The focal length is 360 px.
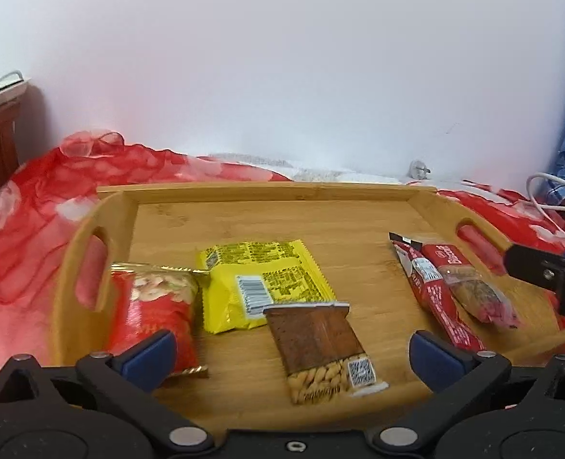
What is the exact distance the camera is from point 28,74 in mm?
438

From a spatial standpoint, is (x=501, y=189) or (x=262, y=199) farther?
(x=501, y=189)

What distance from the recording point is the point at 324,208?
364 mm

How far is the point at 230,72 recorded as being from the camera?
0.488 metres

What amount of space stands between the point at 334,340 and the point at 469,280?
126 mm

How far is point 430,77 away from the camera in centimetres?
49.9

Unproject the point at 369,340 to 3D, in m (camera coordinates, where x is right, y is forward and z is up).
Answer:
(0.056, 0.222, -0.072)

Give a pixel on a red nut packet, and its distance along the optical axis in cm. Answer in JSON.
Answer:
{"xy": [153, 313], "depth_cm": 17.5}

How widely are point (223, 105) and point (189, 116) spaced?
5.5 cm

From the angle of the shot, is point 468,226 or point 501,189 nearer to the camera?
point 468,226

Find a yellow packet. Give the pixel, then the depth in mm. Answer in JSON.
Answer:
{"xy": [259, 289], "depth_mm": 227}

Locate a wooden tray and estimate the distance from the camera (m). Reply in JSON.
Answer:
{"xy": [279, 212], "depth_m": 0.348}

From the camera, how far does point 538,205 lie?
0.510 meters

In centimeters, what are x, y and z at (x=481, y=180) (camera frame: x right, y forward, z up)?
(37.3, 59.8, 9.6)

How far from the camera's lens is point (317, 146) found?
556 millimetres

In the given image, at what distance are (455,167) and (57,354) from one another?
63.2 cm

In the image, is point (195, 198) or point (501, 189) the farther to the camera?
point (501, 189)

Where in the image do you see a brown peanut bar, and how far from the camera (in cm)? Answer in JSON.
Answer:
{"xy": [327, 351], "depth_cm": 19.3}

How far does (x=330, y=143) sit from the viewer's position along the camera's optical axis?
1.825 ft

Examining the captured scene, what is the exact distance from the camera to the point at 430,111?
1.740 ft

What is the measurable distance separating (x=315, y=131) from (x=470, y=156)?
0.943ft
